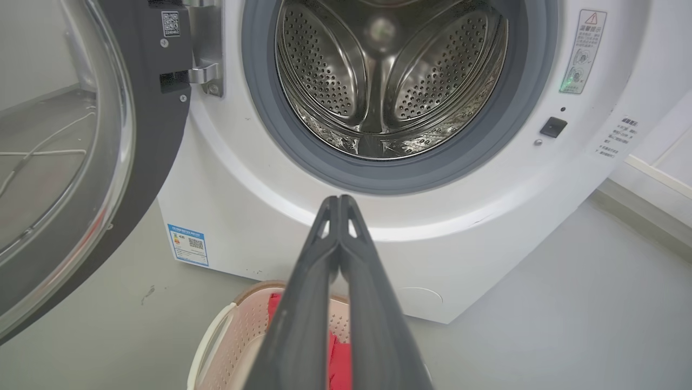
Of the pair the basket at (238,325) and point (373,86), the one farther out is point (373,86).
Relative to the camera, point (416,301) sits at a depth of 542 mm.
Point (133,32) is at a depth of 211 mm.
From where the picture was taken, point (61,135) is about 207 mm away.
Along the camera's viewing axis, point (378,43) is 620 mm out.
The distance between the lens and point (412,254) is 450 mm.
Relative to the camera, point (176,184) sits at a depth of 415 mm.
